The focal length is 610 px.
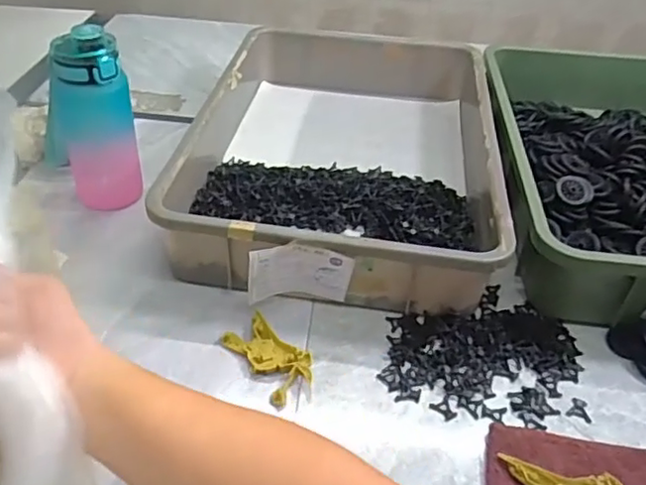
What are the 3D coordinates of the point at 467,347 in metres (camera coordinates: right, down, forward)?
(0.140, 0.101, 0.606)

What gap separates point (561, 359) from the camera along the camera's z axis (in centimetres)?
60.2

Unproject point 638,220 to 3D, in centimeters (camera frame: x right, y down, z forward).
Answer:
(36.4, -2.6, 72.1)

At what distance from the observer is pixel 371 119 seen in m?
0.977

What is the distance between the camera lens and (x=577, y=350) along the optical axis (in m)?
0.616

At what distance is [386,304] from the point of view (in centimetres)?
64.0

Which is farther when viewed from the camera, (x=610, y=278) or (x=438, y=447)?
(x=610, y=278)

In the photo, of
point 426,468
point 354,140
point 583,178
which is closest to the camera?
point 426,468

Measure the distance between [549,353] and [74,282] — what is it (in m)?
0.485

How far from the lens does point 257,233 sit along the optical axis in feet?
1.902

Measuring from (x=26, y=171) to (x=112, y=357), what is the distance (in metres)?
0.527

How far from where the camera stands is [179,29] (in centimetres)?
120.6

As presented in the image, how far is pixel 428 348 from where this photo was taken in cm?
60.2

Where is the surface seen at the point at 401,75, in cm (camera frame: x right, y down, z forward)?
(13.3, -28.3, 103.7)

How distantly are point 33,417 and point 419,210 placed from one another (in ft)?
1.664

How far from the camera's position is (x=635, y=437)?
54.8 cm

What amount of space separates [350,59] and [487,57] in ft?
0.760

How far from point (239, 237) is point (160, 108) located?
470mm

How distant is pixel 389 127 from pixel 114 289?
511 millimetres

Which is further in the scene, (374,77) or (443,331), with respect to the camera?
(374,77)

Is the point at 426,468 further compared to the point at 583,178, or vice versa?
the point at 583,178

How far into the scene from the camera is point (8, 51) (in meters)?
1.034

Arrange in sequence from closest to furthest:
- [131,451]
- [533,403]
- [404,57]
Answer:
[131,451]
[533,403]
[404,57]
